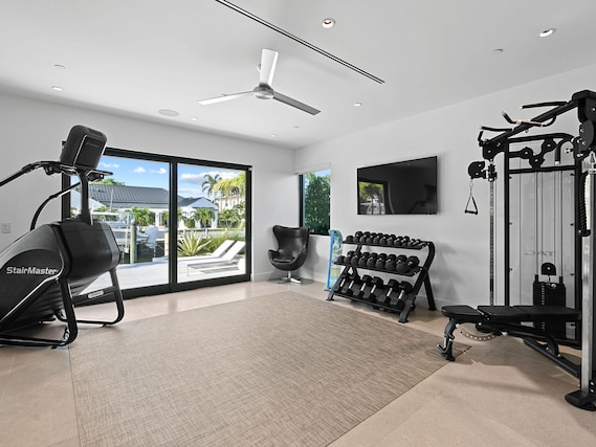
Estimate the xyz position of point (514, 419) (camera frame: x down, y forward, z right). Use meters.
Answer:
(1.22, 1.88, 1.35)

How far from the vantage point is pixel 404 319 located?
11.9ft

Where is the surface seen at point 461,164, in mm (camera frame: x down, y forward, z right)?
(-766, 3968, 2140)

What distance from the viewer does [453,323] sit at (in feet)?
8.99

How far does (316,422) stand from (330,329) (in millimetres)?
1556

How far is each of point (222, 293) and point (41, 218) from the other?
264 cm

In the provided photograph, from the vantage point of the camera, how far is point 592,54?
2.80 m

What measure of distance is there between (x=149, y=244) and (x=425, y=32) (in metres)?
4.75

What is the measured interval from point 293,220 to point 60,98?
430 centimetres

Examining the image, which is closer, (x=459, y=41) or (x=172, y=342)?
(x=459, y=41)

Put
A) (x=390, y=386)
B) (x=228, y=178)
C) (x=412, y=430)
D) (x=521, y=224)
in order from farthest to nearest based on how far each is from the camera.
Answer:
(x=228, y=178) > (x=521, y=224) > (x=390, y=386) > (x=412, y=430)

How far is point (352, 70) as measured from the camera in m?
3.17

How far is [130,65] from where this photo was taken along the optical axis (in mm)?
3146

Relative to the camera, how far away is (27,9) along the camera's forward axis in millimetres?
2355

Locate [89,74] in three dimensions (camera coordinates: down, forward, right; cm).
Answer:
(-159, 336, -222)

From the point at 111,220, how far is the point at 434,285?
16.1 ft

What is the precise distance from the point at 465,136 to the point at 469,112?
0.30m

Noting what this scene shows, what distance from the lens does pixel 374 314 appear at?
3.98 m

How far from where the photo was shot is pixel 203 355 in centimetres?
283

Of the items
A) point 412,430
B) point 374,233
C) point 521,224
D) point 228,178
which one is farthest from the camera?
point 228,178

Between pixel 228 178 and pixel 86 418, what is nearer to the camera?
pixel 86 418

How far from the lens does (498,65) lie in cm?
301

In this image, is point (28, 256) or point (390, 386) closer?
point (390, 386)
